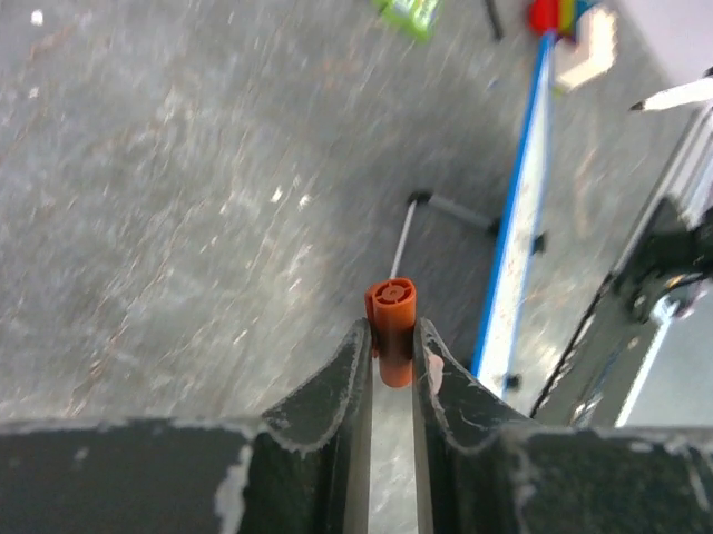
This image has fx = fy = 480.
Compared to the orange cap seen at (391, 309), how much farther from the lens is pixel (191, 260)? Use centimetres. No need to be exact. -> 25
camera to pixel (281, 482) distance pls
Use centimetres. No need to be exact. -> 5
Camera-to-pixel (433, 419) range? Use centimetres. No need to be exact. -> 8
